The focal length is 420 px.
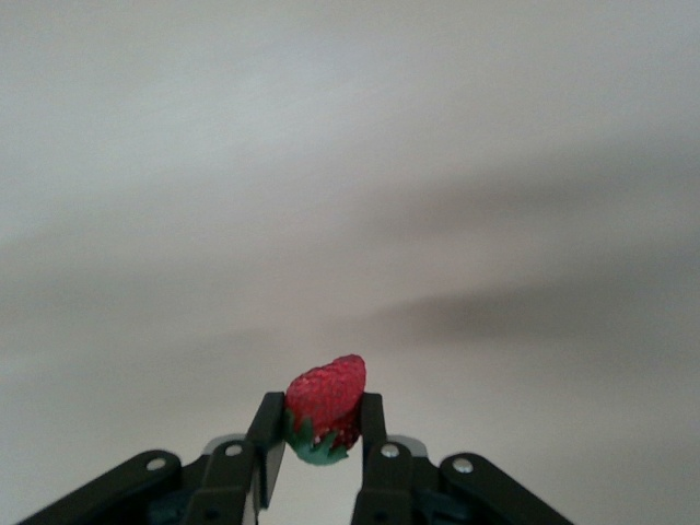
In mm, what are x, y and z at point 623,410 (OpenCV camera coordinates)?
(177, 96, 274)

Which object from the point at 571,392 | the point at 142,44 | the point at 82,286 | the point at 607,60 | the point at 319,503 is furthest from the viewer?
the point at 319,503

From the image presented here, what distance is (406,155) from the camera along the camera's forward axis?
247 mm

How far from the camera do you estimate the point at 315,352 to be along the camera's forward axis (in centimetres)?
29.1

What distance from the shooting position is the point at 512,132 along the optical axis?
0.776 ft

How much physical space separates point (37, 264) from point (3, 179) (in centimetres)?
6.0

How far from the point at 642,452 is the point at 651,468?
0.047ft

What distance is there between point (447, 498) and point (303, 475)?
9.74 inches

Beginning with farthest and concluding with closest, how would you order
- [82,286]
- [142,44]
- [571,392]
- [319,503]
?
[319,503] > [82,286] > [571,392] > [142,44]

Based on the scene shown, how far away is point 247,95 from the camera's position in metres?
0.249

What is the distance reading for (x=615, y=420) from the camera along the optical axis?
27.7 centimetres

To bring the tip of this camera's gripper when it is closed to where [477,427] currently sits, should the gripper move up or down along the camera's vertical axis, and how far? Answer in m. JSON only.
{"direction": "down", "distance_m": 0.053}

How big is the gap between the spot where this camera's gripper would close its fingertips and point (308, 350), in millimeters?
128

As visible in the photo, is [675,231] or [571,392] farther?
[571,392]

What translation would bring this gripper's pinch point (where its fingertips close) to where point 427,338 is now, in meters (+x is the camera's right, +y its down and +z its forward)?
(0.059, -0.011, 0.114)

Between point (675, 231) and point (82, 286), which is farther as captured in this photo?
point (82, 286)

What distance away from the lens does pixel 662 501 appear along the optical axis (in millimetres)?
288

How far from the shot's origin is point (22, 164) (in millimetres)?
279

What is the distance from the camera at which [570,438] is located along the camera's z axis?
28.4 cm

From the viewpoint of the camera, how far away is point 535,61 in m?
0.225

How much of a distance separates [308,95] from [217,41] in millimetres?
62

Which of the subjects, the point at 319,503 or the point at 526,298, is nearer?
the point at 526,298

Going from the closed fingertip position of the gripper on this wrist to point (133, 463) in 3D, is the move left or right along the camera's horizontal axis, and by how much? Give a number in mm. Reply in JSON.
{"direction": "left", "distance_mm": 46}

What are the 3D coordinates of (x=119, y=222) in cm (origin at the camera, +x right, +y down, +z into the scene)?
(-15.6, -2.8, 28.2)

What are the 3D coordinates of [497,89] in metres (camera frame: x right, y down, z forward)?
(0.079, -0.096, 0.231)

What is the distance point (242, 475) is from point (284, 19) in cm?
23.0
